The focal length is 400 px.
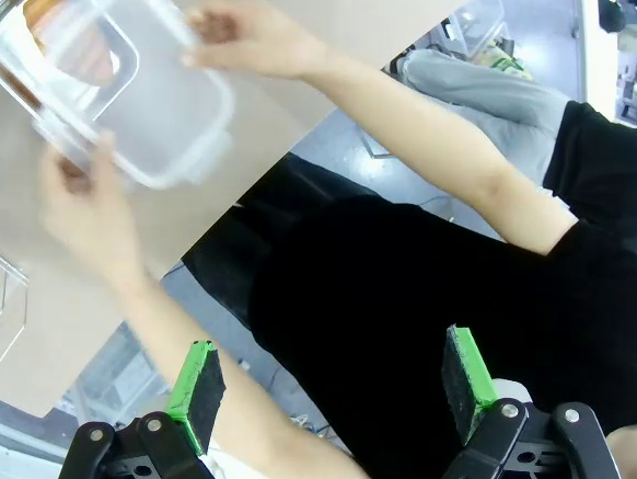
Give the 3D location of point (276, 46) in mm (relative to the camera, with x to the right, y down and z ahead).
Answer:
(-41, -185, 351)

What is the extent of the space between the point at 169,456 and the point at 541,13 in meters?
2.909

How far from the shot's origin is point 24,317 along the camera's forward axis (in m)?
0.417

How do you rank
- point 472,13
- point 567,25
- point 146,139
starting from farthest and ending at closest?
1. point 567,25
2. point 472,13
3. point 146,139

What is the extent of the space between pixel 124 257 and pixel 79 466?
0.306 metres

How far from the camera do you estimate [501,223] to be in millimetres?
443

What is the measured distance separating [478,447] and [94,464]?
9.0 cm

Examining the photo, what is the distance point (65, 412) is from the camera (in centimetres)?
147.3

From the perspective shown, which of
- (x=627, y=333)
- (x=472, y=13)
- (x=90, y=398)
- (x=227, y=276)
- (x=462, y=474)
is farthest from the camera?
(x=472, y=13)

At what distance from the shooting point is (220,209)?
0.582 m

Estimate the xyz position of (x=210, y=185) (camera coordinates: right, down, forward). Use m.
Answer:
(-0.154, -0.077, 0.554)

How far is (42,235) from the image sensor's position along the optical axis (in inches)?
16.59

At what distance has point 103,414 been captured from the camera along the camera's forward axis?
148.6 centimetres

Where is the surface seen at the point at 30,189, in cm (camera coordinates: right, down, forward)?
(-35.0, -6.4, 39.1)

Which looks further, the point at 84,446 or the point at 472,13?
the point at 472,13

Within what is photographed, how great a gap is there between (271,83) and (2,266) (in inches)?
17.76

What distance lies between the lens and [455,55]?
1.973 metres

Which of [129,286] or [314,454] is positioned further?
[314,454]

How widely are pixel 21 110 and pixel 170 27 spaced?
8.08 inches

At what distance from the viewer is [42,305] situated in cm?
44.9

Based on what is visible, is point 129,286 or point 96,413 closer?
point 129,286

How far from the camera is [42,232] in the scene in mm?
420

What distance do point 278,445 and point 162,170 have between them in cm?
36.7
